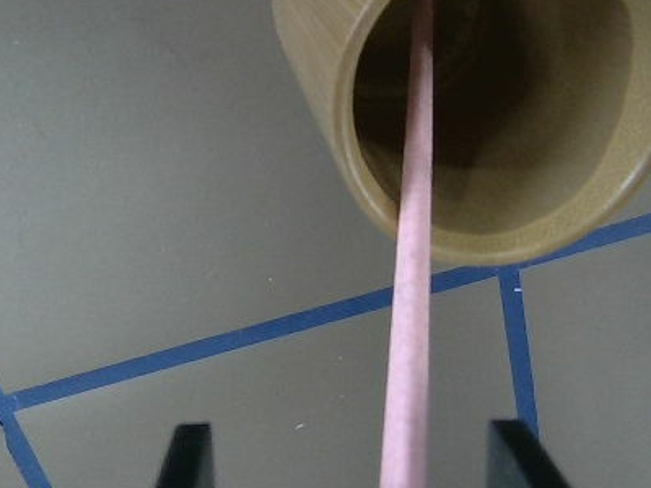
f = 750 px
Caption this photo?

A pink stick reaches into a tan cup above a grey surface marked with blue tape.

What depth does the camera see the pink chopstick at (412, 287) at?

6.5 inches

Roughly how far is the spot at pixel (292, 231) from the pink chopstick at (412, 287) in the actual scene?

6.3 inches

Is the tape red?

No, it's blue.

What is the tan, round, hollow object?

It is a cup.

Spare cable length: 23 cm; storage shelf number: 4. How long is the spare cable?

The spare cable is 23 cm long.

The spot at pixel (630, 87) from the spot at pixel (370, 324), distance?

7.7 inches

